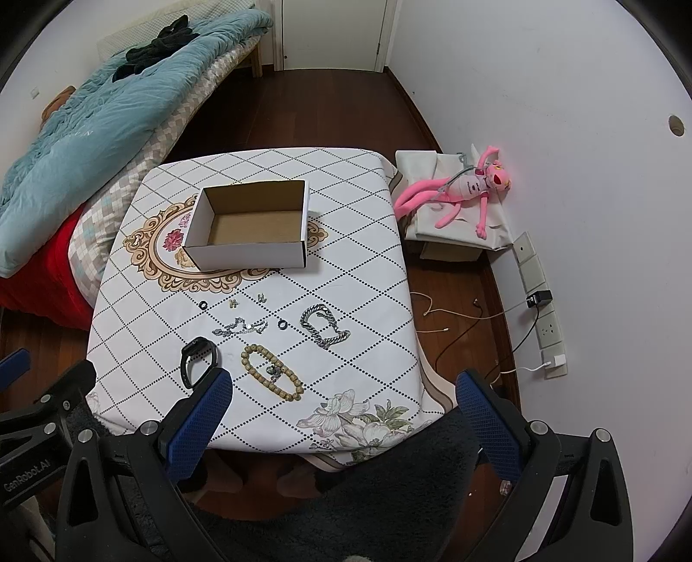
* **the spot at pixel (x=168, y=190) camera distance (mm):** 442
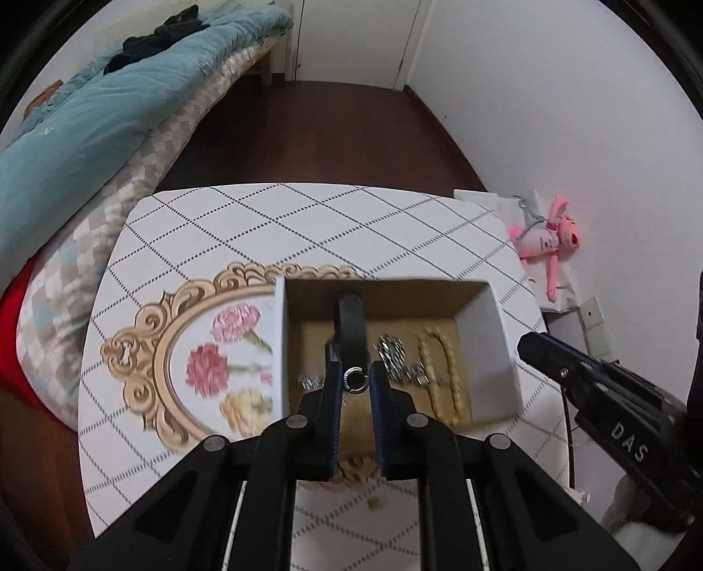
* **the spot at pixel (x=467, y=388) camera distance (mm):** 233
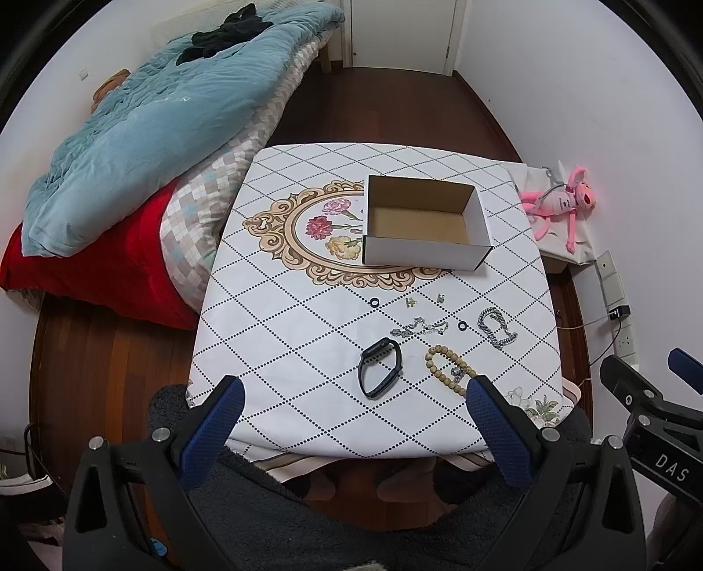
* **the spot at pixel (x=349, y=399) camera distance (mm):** 316
